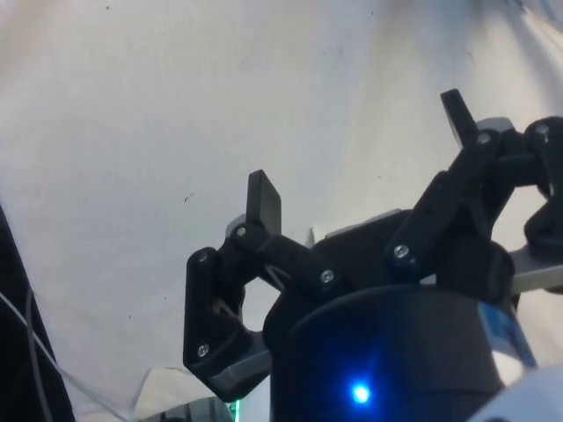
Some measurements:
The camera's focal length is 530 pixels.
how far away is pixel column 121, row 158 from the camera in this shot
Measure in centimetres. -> 60.3cm.
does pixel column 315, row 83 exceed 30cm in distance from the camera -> Yes.
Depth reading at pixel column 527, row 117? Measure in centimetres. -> 56.2cm.
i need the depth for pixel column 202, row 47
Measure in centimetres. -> 53.1cm.
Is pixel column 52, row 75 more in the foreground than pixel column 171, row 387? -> Yes.
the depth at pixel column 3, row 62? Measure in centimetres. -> 54.3cm.
